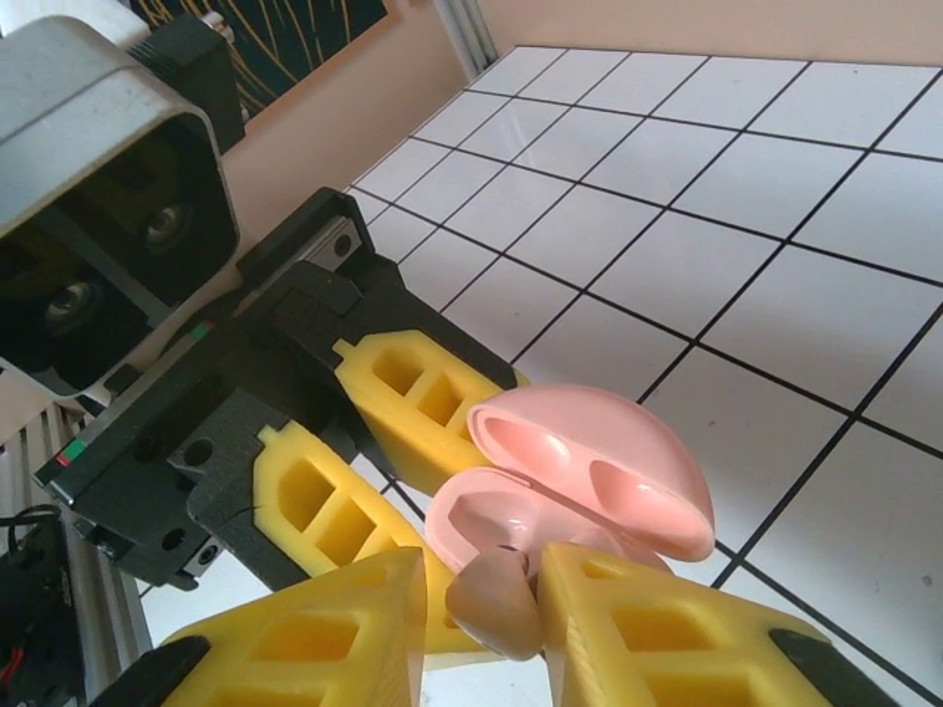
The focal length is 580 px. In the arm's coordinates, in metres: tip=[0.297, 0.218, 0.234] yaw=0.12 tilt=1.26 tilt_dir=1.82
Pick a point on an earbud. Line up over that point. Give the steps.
Earbud: pixel (494, 597)
Spot straight below the gripper: (484, 574)
Offset right in the image: about 0.002 m
Offset up in the image: about -0.004 m
Image right, in the arm's axes = (cos(yaw), sin(yaw)) = (cos(0.12), sin(0.12)) = (0.993, 0.120)
Image up, in the arm's axes = (-sin(yaw), cos(yaw)) = (-0.120, 0.993)
Move = offset right * image right + offset up * image up = 0.002 * (0.993, 0.120) + (-0.004) * (-0.120, 0.993) = (0.002, -0.004) m
Target = tip + move = (0.297, 0.218) + (0.002, -0.004) = (0.299, 0.214) m
Length of the move = sqrt(0.002^2 + (-0.004)^2) = 0.004 m
Lined up to begin with (within 0.02 m)? 0.004 < 0.02, so yes
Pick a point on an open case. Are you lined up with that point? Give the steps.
Open case: pixel (590, 472)
Spot straight below the gripper: (484, 574)
Offset right in the image: about 0.019 m
Offset up in the image: about 0.017 m
Image right, in the arm's axes = (cos(yaw), sin(yaw)) = (cos(0.12), sin(0.12)) = (0.993, 0.120)
Image up, in the arm's axes = (-sin(yaw), cos(yaw)) = (-0.120, 0.993)
Move = offset right * image right + offset up * image up = 0.019 * (0.993, 0.120) + 0.017 * (-0.120, 0.993) = (0.017, 0.019) m
Target = tip + move = (0.297, 0.218) + (0.017, 0.019) = (0.314, 0.237) m
Length of the move = sqrt(0.017^2 + 0.019^2) = 0.025 m
Lined up (within 0.02 m)? 0.025 >= 0.02, so no
